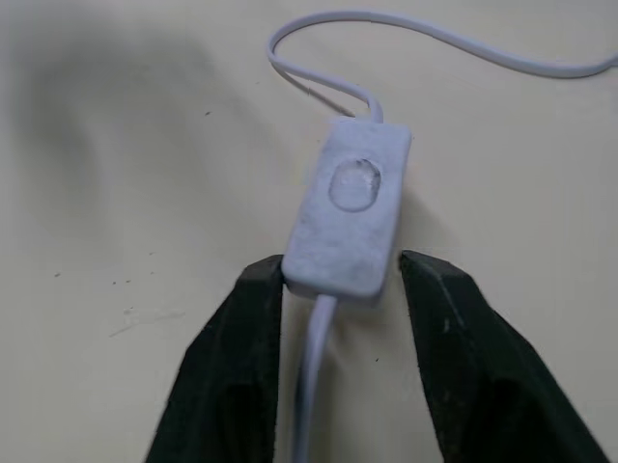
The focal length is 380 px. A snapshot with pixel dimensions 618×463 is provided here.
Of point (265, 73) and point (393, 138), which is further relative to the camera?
point (265, 73)

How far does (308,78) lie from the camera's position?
0.600 feet

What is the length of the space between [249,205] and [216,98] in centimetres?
6.8

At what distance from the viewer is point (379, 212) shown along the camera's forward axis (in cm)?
9.8

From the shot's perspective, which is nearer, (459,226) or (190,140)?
(459,226)

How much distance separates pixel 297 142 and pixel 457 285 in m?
0.105

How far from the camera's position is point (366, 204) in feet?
0.328

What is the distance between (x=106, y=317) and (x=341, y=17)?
0.195 m

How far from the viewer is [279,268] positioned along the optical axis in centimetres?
8.9

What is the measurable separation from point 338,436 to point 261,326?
43 mm

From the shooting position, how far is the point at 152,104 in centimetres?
18.1

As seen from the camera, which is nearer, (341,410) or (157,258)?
(341,410)

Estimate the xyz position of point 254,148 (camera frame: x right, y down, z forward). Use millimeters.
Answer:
(-21, -35, 162)

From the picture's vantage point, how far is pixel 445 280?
0.075 meters

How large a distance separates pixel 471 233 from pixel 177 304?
0.101 metres

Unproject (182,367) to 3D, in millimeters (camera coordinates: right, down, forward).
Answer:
(-21, 24, 65)

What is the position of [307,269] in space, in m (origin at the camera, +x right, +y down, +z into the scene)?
(0.001, 0.009, 0.092)

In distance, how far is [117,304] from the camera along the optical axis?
0.124 metres

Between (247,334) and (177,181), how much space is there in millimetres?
102

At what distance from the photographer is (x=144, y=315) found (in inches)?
4.79

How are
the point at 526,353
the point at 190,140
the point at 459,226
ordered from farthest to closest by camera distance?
the point at 190,140, the point at 459,226, the point at 526,353

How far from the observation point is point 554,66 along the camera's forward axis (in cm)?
18.2

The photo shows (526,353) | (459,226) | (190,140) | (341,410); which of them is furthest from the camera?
(190,140)
